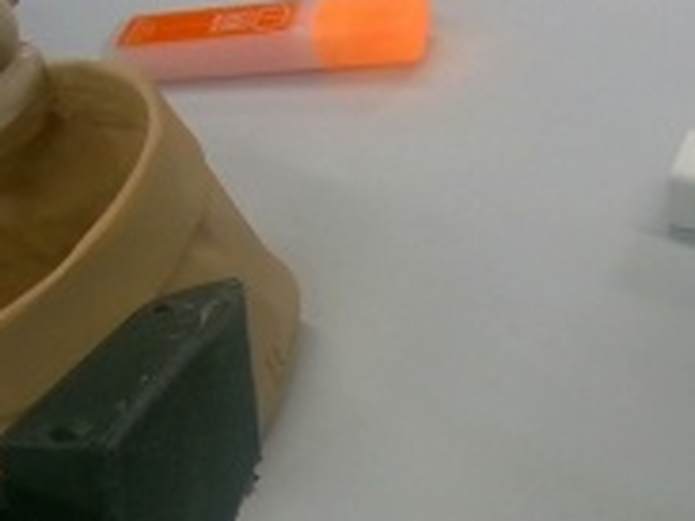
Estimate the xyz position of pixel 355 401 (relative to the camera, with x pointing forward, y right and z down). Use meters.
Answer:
(0.201, 0.002, 0.034)

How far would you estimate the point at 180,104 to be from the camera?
302 millimetres

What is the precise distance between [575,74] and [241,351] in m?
0.200

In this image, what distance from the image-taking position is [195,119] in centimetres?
29.5

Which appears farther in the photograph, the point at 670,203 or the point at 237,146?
the point at 237,146

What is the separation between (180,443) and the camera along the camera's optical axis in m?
0.082

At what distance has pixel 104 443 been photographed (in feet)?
0.229

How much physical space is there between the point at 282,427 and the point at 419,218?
7.3 centimetres

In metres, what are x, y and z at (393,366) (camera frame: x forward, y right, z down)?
(0.205, 0.012, 0.026)

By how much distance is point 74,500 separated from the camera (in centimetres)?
7.0

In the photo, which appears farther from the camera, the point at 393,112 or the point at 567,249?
the point at 393,112

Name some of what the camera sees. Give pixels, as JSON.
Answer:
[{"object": "cup", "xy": [9, 283]}]

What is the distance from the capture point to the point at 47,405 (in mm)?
77

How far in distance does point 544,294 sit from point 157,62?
0.167m

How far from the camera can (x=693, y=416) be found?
174mm

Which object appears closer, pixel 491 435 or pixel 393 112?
pixel 491 435

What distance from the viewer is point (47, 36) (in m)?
0.354
